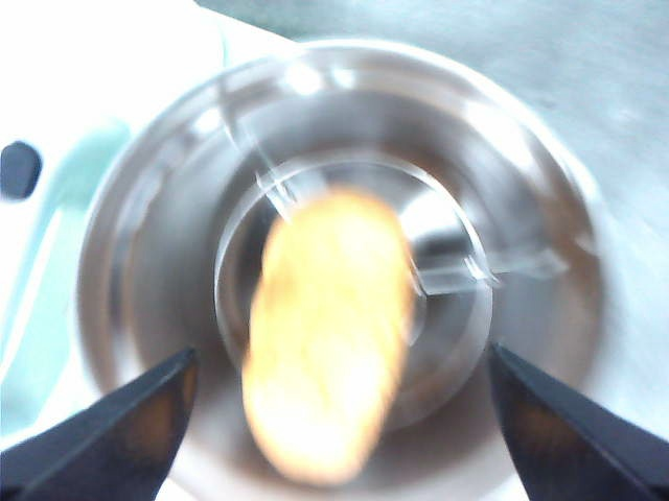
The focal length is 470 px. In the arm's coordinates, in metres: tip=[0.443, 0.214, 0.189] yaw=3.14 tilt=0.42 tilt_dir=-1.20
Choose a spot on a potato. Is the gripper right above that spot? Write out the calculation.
Potato: pixel (328, 335)
Spot straight below the gripper: (357, 346)
Gap right in the image ≈ -0.009 m
Gap up in the image ≈ 0.003 m
Image right, in the arm's axes = (cos(yaw), sin(yaw)) = (cos(3.14), sin(3.14)) = (-1.000, 0.002)
Image up, in the arm's axes = (-sin(yaw), cos(yaw)) = (-0.002, -1.000)
Move = gap right × image right + gap up × image up = -0.009 × (-1.000, 0.002) + 0.003 × (-0.002, -1.000) = (0.009, -0.003) m
New position = tip + move = (0.443, 0.214) + (0.009, -0.003) = (0.452, 0.211) m
Distance to move = √(0.009² + (-0.003)²) = 0.009 m
Lined up (within 0.02 m)? 0.009 < 0.02, so yes
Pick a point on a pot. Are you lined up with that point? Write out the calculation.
Pot: pixel (157, 262)
Spot straight below the gripper: (357, 346)
Gap right in the image ≈ -0.071 m
Gap up in the image ≈ 0.025 m
Image right, in the arm's axes = (cos(yaw), sin(yaw)) = (cos(3.14), sin(3.14)) = (-1.000, 0.002)
Image up, in the arm's axes = (-sin(yaw), cos(yaw)) = (-0.002, -1.000)
Move = gap right × image right + gap up × image up = -0.071 × (-1.000, 0.002) + 0.025 × (-0.002, -1.000) = (0.071, -0.025) m
New position = tip + move = (0.443, 0.214) + (0.071, -0.025) = (0.514, 0.189) m
Distance to move = √(0.071² + (-0.025)²) = 0.075 m
Lined up (within 0.02 m)? 0.075 ≥ 0.02, so no
